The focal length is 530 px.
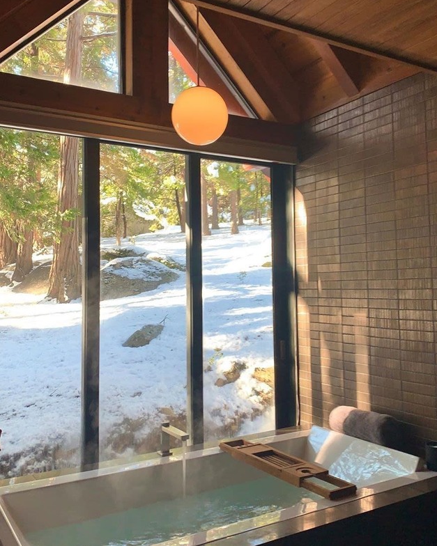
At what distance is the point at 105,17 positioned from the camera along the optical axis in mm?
3340

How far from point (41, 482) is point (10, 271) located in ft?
3.78

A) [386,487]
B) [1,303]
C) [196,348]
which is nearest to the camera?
[386,487]

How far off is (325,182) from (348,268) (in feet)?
2.20

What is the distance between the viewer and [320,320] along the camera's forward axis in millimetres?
3786

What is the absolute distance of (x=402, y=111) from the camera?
3.20m

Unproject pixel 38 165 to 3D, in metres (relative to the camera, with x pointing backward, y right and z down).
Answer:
(-3.09, -1.04, -0.62)

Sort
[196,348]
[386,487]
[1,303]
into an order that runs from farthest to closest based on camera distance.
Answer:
[196,348], [1,303], [386,487]

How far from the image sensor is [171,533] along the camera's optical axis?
2.60 metres

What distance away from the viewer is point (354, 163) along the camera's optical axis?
3.55 metres

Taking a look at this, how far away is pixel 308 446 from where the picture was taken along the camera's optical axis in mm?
3441

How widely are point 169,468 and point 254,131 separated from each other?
2.34m

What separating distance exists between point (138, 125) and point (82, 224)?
714mm

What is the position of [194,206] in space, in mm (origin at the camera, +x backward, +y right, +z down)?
(-3662, -167, -457)

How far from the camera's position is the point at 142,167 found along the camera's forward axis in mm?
3483

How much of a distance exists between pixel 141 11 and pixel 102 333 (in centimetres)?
204

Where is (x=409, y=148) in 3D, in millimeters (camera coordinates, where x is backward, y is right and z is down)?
(-3151, 1137, -740)

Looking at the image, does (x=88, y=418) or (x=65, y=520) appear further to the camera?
(x=88, y=418)

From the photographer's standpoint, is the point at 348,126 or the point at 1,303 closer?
the point at 1,303

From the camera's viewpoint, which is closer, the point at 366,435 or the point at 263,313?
the point at 366,435

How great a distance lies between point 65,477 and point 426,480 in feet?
5.96

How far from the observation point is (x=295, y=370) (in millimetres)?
3977

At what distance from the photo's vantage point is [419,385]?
3031 millimetres
